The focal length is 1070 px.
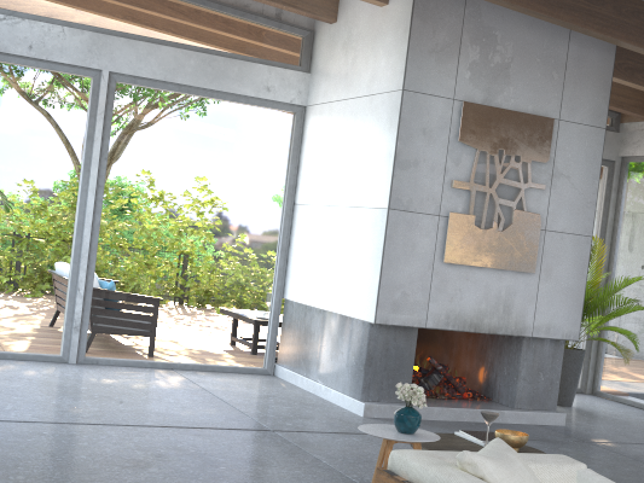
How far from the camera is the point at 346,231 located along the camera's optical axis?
940 centimetres

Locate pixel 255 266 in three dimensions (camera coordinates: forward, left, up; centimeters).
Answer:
(1055, 65, -24)

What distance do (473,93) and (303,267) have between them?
2433 mm

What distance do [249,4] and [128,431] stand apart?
4.90 m

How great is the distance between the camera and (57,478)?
562 centimetres

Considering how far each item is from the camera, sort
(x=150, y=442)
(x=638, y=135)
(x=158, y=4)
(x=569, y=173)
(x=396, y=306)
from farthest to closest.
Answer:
(x=638, y=135), (x=158, y=4), (x=569, y=173), (x=396, y=306), (x=150, y=442)

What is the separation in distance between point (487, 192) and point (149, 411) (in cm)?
333

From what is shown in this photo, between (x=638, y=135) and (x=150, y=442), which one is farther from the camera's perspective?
(x=638, y=135)

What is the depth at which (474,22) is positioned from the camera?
8901 mm

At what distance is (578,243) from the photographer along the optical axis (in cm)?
942

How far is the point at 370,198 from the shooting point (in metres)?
9.02

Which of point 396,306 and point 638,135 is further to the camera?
point 638,135

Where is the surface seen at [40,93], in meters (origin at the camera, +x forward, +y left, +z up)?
(9.70, 2.50, 1.31)

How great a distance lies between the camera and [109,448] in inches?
255

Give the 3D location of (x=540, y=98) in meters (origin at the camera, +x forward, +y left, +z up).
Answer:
(9.19, -1.88, 1.23)

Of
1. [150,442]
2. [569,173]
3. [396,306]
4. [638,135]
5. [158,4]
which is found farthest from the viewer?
[638,135]

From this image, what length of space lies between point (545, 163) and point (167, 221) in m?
3.56

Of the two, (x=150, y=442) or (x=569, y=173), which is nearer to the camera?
(x=150, y=442)

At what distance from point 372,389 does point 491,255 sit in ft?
4.96

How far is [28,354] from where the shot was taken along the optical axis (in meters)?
9.72

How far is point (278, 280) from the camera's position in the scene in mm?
10601

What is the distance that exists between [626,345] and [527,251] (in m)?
3.14

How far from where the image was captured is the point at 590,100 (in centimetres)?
939
